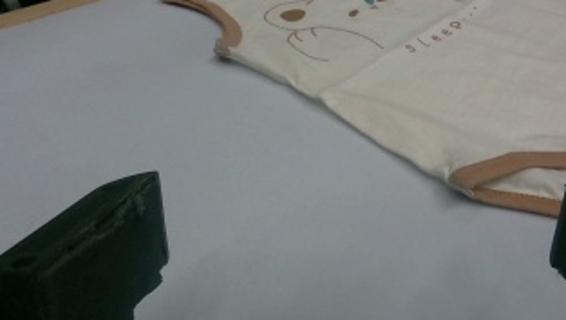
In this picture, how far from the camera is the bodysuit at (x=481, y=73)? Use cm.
24.8 centimeters
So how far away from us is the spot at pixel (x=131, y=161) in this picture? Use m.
0.214 meters
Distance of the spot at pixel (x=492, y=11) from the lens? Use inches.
12.4 inches
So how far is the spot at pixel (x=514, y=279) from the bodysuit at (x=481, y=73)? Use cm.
15.3 centimeters
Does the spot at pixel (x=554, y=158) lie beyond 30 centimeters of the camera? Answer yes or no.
No
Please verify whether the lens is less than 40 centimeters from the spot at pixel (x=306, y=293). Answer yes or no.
Yes
